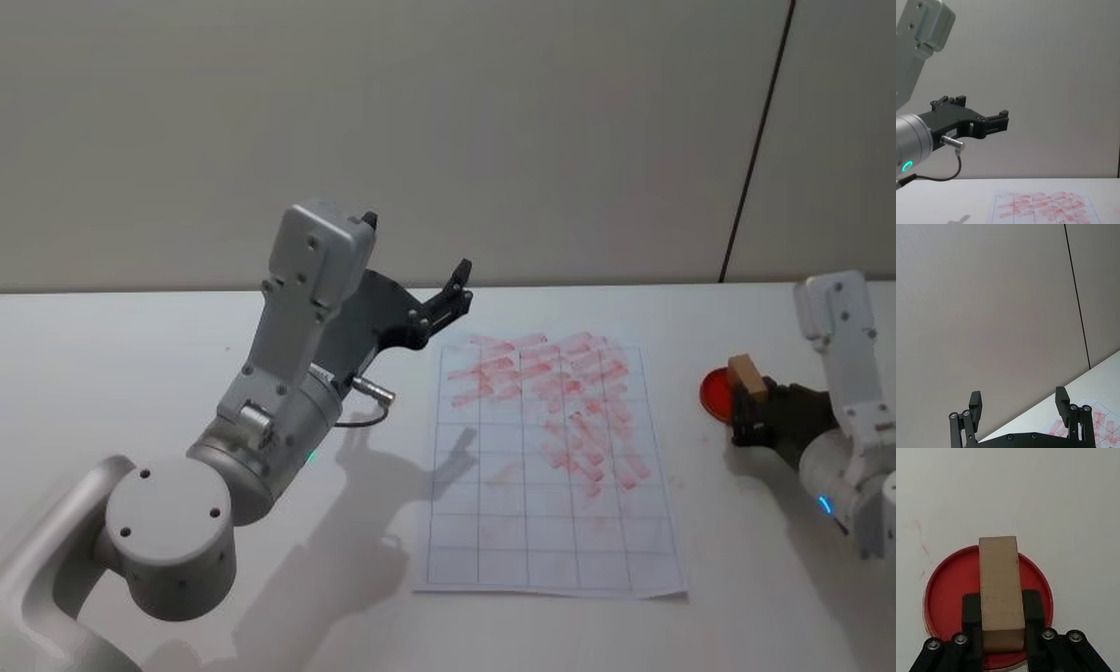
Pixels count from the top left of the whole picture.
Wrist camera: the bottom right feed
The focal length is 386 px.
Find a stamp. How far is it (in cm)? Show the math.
Position in the image: (1001, 589)
Opposite edges: (998, 536), (1004, 651)
Size in the image = sqrt((1004 - 998)**2 + (651 - 536)**2) = 115 px
Physical size ~ 5.1 cm
Distance = focal length * physical size / size in the image = 386 * 5.1 / 115 = 17.1 cm
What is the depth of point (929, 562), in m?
0.214
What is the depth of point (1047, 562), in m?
0.222
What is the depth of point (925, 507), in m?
0.234
